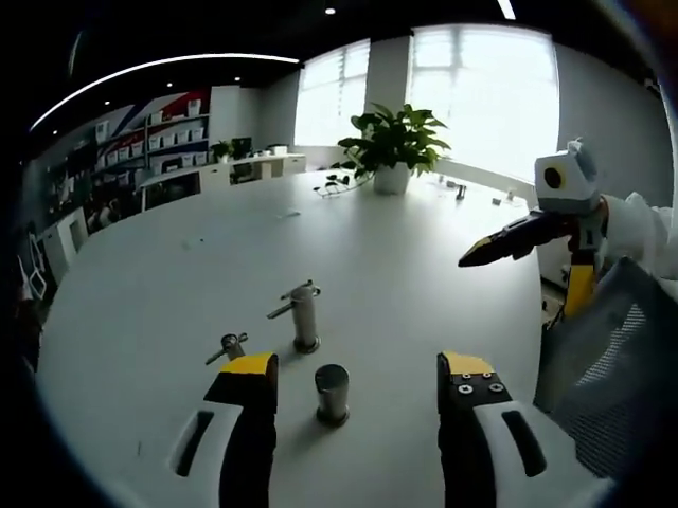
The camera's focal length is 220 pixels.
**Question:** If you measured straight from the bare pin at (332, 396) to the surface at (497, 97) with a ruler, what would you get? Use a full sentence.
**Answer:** The real-world distance between the bare pin at (332, 396) and the surface at (497, 97) is approximately 2710 mm.

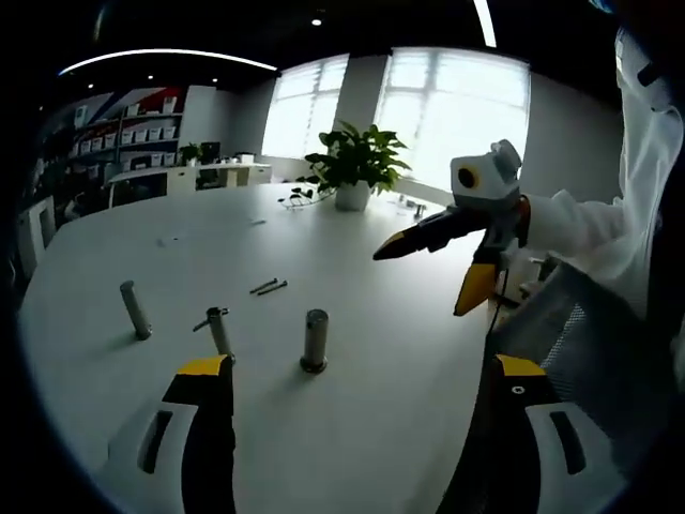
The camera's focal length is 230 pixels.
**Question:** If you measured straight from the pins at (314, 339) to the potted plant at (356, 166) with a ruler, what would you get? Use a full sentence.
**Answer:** The real-world distance between the pins at (314, 339) and the potted plant at (356, 166) is approximately 732 mm.

